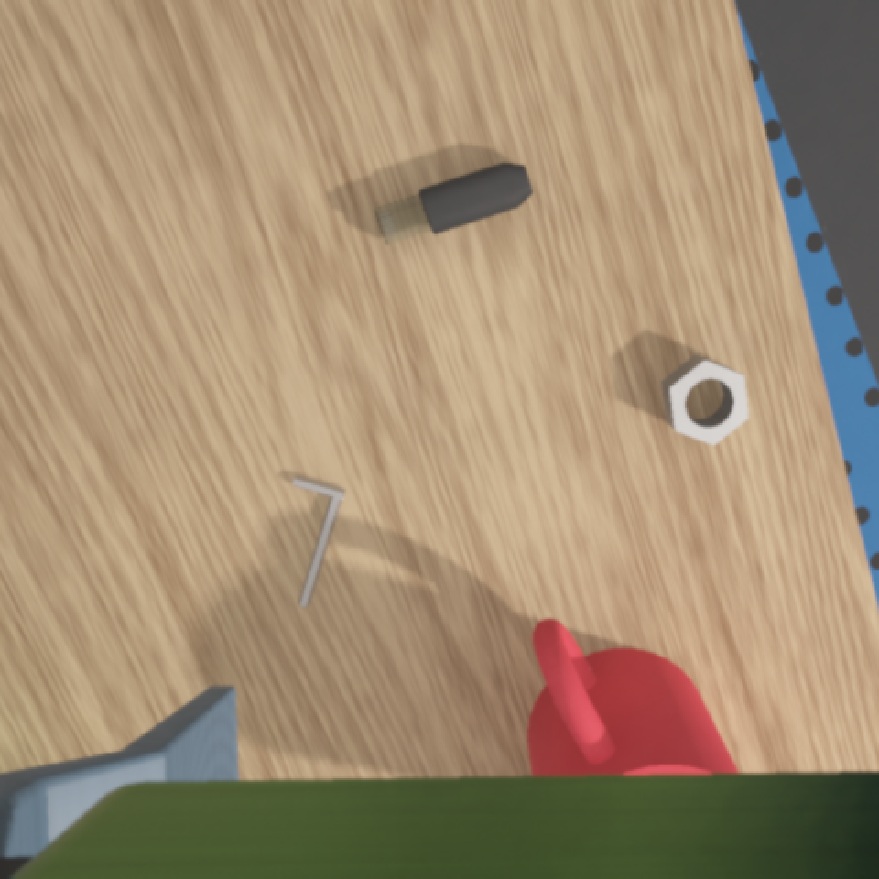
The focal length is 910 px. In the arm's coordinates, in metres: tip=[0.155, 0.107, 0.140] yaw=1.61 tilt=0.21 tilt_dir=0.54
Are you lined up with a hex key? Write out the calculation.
Hex key: pixel (323, 533)
Going straight down, the gripper lands at: (510, 458)
Error right in the picture: about -0.065 m
Error up in the picture: about -0.022 m
Picture right, in the arm's axes = (cos(yaw), sin(yaw)) = (cos(1.61), sin(1.61)) = (-0.039, 0.999)
Picture up, in the arm's axes = (-sin(yaw), cos(yaw)) = (-0.999, -0.039)
Move = error right * picture right + error up * picture up = -0.065 * (-0.039, 0.999) + (-0.022) * (-0.999, -0.039) = (0.025, -0.064) m
Target = tip + move = (0.155, 0.107) + (0.025, -0.064) = (0.180, 0.043) m
Length of the move = sqrt(0.025^2 + (-0.064)^2) = 0.069 m
Lined up (within 0.02 m)? 0.069 >= 0.02, so no
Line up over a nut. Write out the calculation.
Nut: pixel (722, 416)
Going straight down, the gripper lands at: (510, 458)
Error right in the picture: about 0.073 m
Error up in the picture: about 0.014 m
Picture right, in the arm's axes = (cos(yaw), sin(yaw)) = (cos(1.61), sin(1.61)) = (-0.039, 0.999)
Picture up, in the arm's axes = (-sin(yaw), cos(yaw)) = (-0.999, -0.039)
Move = error right * picture right + error up * picture up = 0.073 * (-0.039, 0.999) + 0.014 * (-0.999, -0.039) = (-0.017, 0.072) m
Target = tip + move = (0.155, 0.107) + (-0.017, 0.072) = (0.138, 0.179) m
Length of the move = sqrt((-0.017)^2 + 0.072^2) = 0.074 m
Lined up already (within 0.02 m)? 0.074 >= 0.02, so no
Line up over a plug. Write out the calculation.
Plug: pixel (456, 202)
Going straight down, the gripper lands at: (510, 458)
Error right in the picture: about -0.015 m
Error up in the picture: about 0.087 m
Picture right, in the arm's axes = (cos(yaw), sin(yaw)) = (cos(1.61), sin(1.61)) = (-0.039, 0.999)
Picture up, in the arm's axes = (-sin(yaw), cos(yaw)) = (-0.999, -0.039)
Move = error right * picture right + error up * picture up = -0.015 * (-0.039, 0.999) + 0.087 * (-0.999, -0.039) = (-0.086, -0.018) m
Target = tip + move = (0.155, 0.107) + (-0.086, -0.018) = (0.069, 0.089) m
Length of the move = sqrt((-0.086)^2 + (-0.018)^2) = 0.088 m
Lined up already (within 0.02 m)? 0.088 >= 0.02, so no
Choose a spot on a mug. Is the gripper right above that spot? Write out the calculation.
Mug: pixel (630, 707)
Going straight down, the gripper lands at: (510, 458)
Error right in the picture: about 0.035 m
Error up in the picture: about -0.074 m
Picture right, in the arm's axes = (cos(yaw), sin(yaw)) = (cos(1.61), sin(1.61)) = (-0.039, 0.999)
Picture up, in the arm's axes = (-sin(yaw), cos(yaw)) = (-0.999, -0.039)
Move = error right * picture right + error up * picture up = 0.035 * (-0.039, 0.999) + (-0.074) * (-0.999, -0.039) = (0.073, 0.038) m
Target = tip + move = (0.155, 0.107) + (0.073, 0.038) = (0.228, 0.145) m
Length of the move = sqrt(0.073^2 + 0.038^2) = 0.082 m
Lined up (within 0.02 m)? 0.082 >= 0.02, so no
